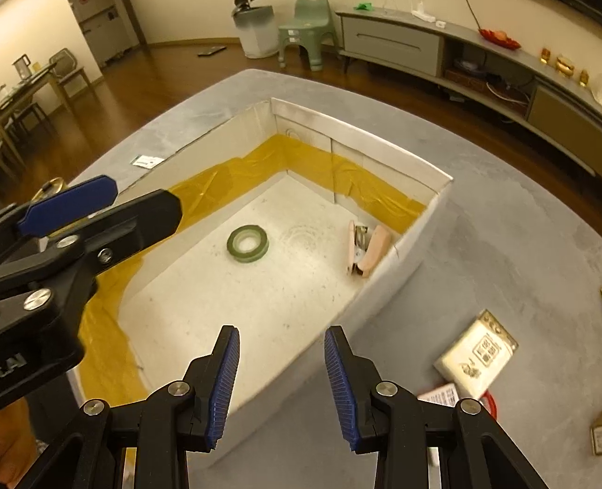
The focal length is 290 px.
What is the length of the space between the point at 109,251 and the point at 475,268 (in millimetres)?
331

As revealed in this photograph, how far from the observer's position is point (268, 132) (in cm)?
33.0

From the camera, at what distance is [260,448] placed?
0.206 metres

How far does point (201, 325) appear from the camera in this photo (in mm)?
280

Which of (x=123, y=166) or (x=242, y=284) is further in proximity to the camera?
(x=123, y=166)

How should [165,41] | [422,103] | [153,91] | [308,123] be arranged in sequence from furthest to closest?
1. [165,41]
2. [153,91]
3. [422,103]
4. [308,123]

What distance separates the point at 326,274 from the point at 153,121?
59.0cm

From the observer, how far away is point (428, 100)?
4.486 feet

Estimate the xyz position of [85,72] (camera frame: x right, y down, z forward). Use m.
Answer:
(-3.005, -2.562, 2.732)

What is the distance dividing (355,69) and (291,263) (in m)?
1.866

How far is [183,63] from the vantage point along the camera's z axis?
7.821 ft

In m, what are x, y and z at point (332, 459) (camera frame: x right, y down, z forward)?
(0.031, 0.181, 0.195)

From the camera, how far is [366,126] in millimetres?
455

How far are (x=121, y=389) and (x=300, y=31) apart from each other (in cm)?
199.3

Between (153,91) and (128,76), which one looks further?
(128,76)

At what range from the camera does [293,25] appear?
153.1 cm

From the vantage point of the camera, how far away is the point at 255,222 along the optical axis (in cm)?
35.4

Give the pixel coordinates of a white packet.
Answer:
[477,353]
